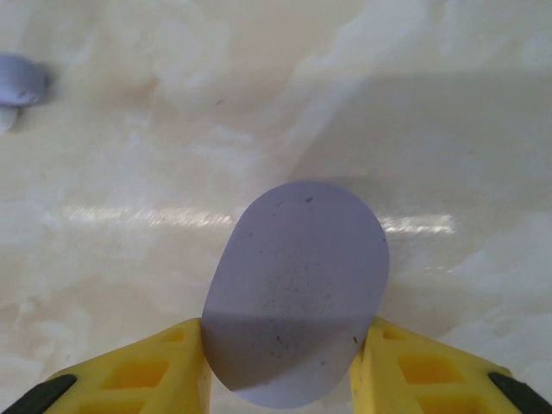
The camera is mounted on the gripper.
How far off is pixel [282, 345] from whoever took this picture? (in centimeters) Answer: about 7.9 cm
How far is pixel [95, 83] from where the picture was taken? (in centimeters) Answer: about 11.0 cm
So how far away from us is pixel [97, 326] in this picture? (in centimeters) Answer: about 11.6 cm
